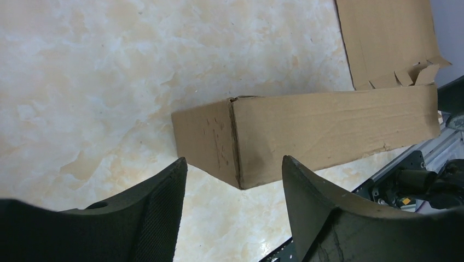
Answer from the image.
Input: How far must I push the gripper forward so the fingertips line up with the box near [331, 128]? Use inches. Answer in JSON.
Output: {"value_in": 1.7}
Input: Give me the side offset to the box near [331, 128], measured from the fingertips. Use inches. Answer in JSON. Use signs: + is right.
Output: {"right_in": 3.0}
